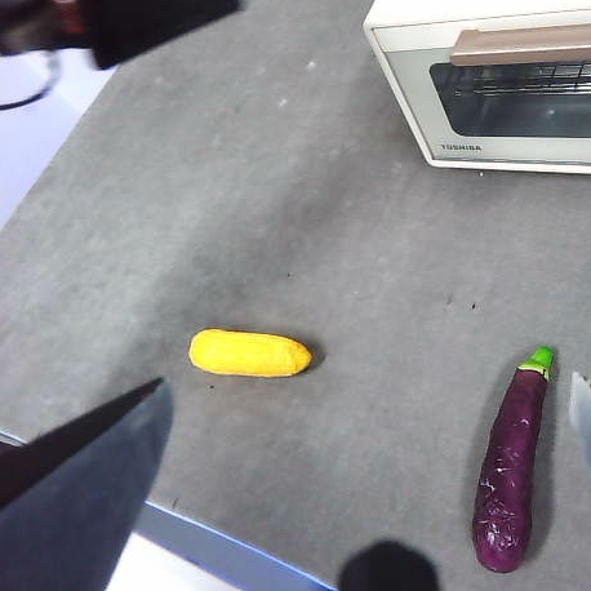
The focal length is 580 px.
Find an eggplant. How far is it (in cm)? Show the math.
Location: (512, 467)
Edges: (486, 454), (534, 461)
Size in the image = sqrt((534 - 486)**2 + (461 - 454)**2) = 49 px
Actual size ~ 3.5 cm
Depth = focal length * actual size / size in the image = 580 * 3.5 / 49 = 41.4 cm
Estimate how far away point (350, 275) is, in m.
0.601
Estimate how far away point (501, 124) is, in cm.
51.4
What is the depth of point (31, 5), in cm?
30.3
